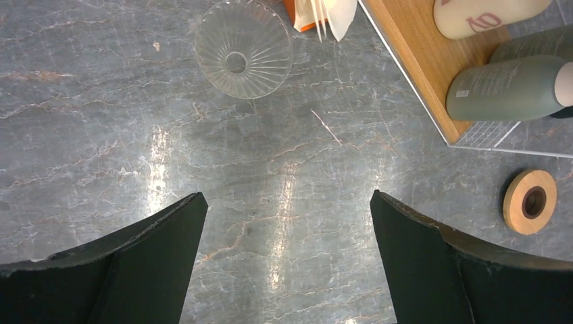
Prompt: If this photo were flipped left-to-right, on which side would the grey-green bottle @ 518,89 appear, left or right?
A. left B. right
Response: A.

Prompt: Between the grey-green bottle @ 518,89 and the image centre, which has the smaller pixel x-coordinate, the centre or the object?
A. the object B. the centre
Response: B.

Prompt: Scanning the camera image from right to left, does the cream bottle @ 464,17 show up later than the gripper?
A. no B. yes
Response: A.

Prompt: To group a napkin with the cream bottle @ 464,17, which side of the photo, left or right, should it be placed on?
A. left B. right
Response: B.

